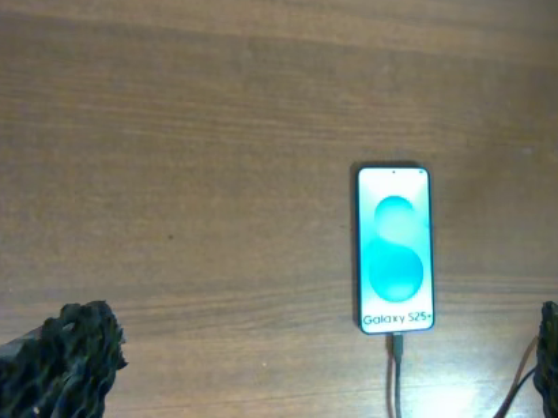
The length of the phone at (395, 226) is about sixteen centimetres.
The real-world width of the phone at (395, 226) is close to eight centimetres.
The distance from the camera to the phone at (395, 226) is forty-three centimetres.
